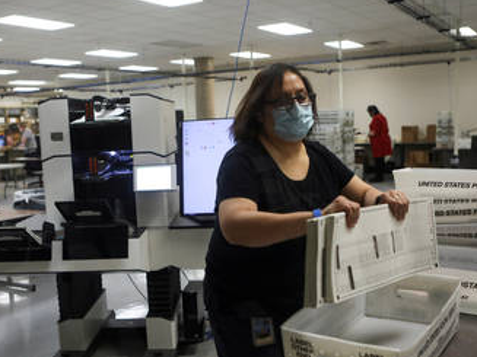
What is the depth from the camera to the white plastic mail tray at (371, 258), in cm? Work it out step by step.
Opposite edges: (304, 266), (437, 239)
Actual size parallel to the image plane ≈ 28.7 cm
Apparent size = √((437 - 304)² + (266 - 239)²) = 136 px
Focal length ≈ 470 px
Depth = focal length × actual size / apparent size = 470 × 28.7 / 136 = 99.2 cm
